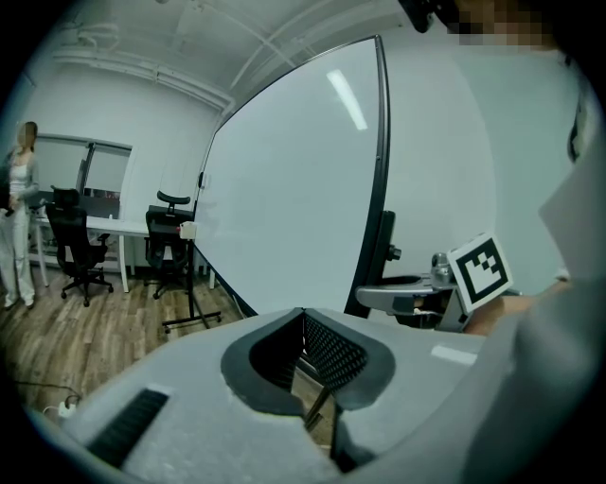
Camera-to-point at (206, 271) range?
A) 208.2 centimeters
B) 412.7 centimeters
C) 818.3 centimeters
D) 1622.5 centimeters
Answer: A
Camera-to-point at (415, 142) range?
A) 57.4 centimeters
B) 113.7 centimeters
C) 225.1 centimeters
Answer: A
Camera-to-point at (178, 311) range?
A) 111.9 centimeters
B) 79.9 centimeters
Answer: A
